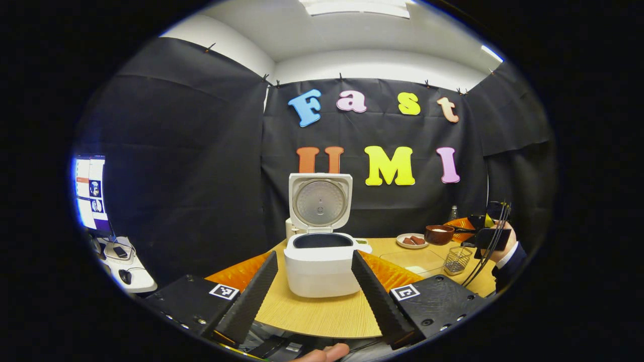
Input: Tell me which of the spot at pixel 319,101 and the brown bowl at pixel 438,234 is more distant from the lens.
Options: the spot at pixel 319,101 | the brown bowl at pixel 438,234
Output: the spot at pixel 319,101
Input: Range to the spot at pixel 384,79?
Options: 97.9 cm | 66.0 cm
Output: 97.9 cm
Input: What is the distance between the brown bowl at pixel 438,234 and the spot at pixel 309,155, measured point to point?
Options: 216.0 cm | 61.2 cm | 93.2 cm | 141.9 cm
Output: 93.2 cm
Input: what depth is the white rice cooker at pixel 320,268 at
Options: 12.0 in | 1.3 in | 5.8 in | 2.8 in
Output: 12.0 in
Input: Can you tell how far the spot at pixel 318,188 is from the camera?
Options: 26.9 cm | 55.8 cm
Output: 55.8 cm
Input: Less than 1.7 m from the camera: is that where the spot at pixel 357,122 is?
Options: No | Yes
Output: Yes
